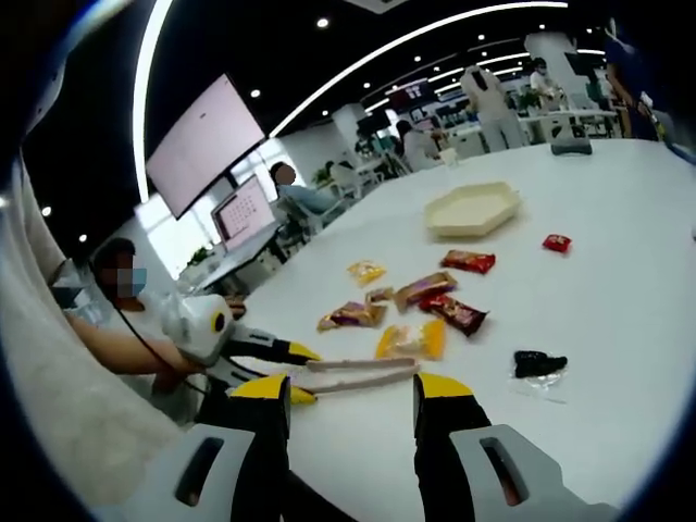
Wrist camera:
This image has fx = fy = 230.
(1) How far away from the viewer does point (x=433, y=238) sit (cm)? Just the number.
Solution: 42.2
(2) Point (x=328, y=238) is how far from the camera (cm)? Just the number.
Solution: 76.9
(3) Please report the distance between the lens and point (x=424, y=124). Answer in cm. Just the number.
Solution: 251.4
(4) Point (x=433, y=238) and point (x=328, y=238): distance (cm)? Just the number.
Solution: 42.1
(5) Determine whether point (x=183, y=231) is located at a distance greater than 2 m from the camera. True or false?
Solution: True
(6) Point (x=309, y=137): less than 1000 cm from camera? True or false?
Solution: True
